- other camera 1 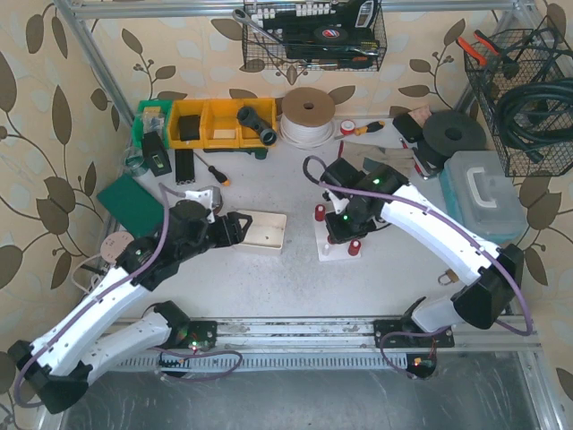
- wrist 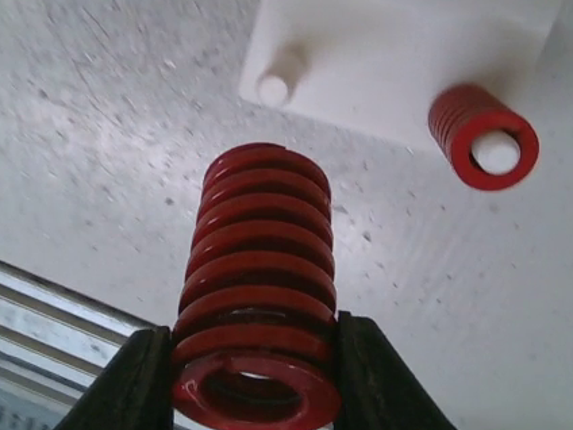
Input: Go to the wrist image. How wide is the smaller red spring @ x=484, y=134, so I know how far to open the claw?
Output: 27 mm.
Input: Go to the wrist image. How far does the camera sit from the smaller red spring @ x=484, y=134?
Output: 181 mm.
